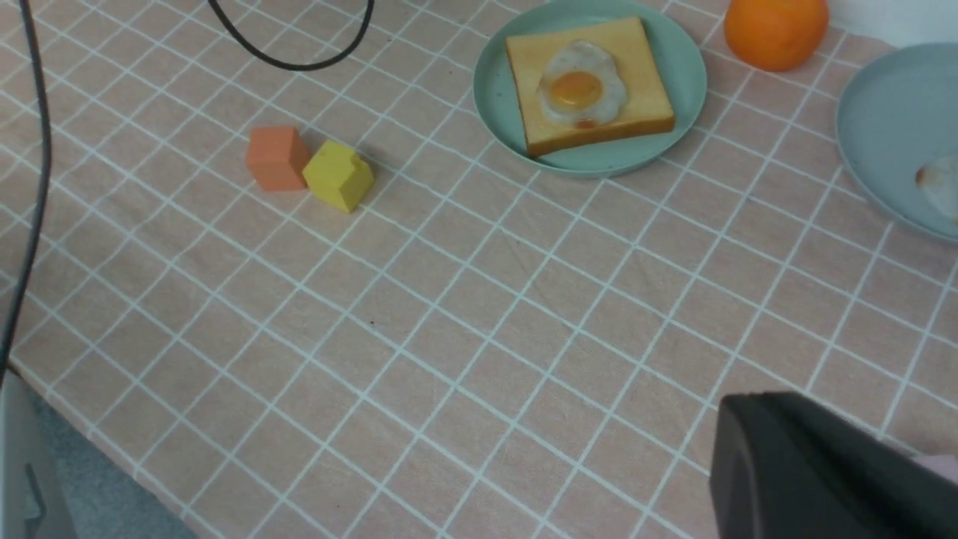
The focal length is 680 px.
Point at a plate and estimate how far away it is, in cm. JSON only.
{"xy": [603, 159], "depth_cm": 53.7}
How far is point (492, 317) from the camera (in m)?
0.483
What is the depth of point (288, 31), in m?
0.639
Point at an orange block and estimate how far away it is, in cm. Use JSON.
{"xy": [278, 152], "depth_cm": 52.6}
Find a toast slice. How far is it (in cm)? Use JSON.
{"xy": [647, 114], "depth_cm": 52.4}
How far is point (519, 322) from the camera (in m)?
0.479
